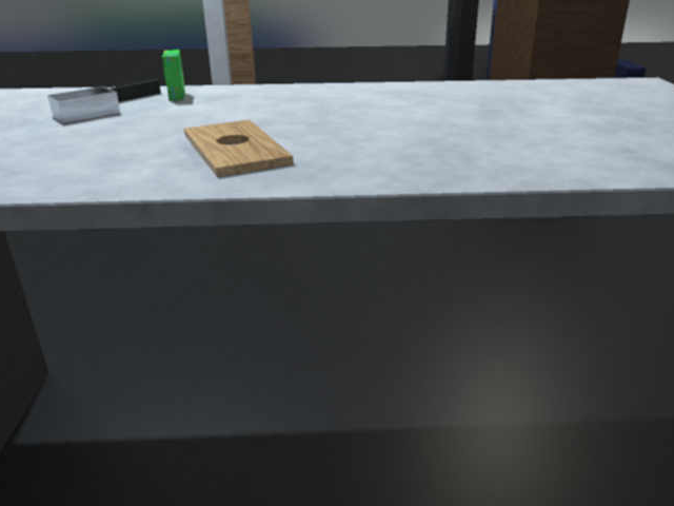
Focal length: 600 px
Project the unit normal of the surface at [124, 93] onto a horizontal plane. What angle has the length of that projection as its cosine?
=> 1°.
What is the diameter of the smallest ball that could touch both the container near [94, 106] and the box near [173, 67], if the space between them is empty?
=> 0.083 m.
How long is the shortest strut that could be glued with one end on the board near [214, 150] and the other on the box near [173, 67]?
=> 0.186 m.
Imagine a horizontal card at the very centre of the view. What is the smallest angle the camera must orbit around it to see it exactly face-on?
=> 62°.
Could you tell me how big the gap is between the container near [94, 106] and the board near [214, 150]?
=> 0.166 m.
